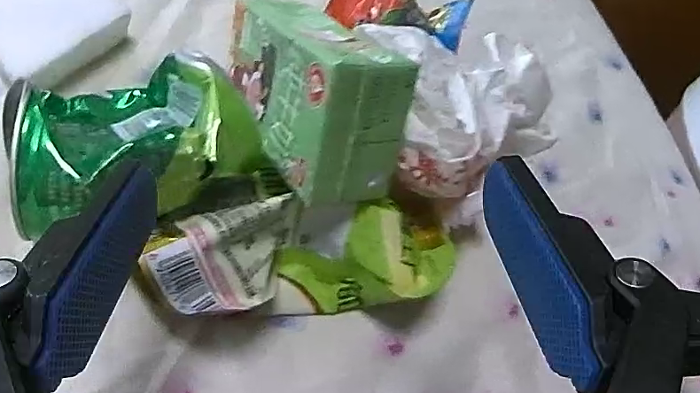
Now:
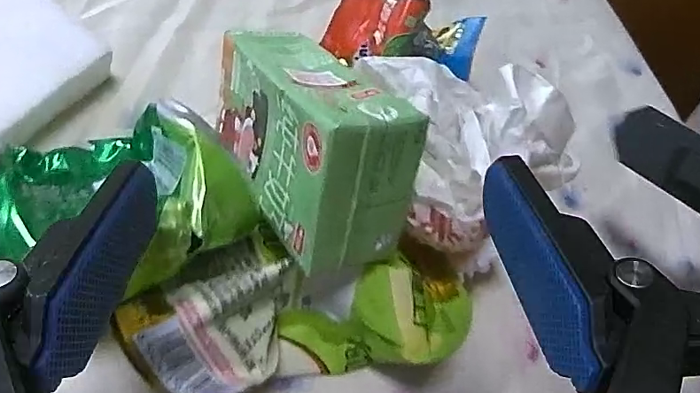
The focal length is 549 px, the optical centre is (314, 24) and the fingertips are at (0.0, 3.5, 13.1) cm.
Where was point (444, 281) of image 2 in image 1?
[430, 230]
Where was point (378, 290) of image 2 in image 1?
[370, 230]
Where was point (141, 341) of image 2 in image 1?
[153, 260]
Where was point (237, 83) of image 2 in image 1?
[247, 41]
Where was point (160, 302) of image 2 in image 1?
[172, 227]
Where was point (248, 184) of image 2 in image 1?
[255, 127]
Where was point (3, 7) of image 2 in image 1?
out of view
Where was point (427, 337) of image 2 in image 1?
[414, 277]
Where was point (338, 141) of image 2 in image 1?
[340, 76]
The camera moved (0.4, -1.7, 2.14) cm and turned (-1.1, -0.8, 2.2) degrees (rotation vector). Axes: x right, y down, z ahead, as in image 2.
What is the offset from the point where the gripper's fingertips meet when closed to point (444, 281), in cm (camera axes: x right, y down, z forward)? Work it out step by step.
Same point in image 1: (430, 230)
Lens distortion: too large to triangulate
Depth by eye ~ 16.6 cm
Right of the camera ~ 4.3 cm
Down from the camera ~ 8.6 cm
Offset = (right, down, depth) - fingertips = (4.3, 8.6, 16.6) - (0.0, 3.5, 13.1) = (4.3, 5.1, 3.5) cm
Between the fingers? no
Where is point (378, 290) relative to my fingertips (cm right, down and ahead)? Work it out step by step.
Same point in image 1: (370, 230)
Lens distortion: too large to triangulate
Depth by eye ~ 15.4 cm
Right of the camera ~ 2.0 cm
Down from the camera ~ 8.2 cm
Offset = (right, down, depth) - fingertips = (2.0, 8.2, 15.4) - (0.0, 3.5, 13.1) = (2.0, 4.7, 2.3) cm
Between the fingers? no
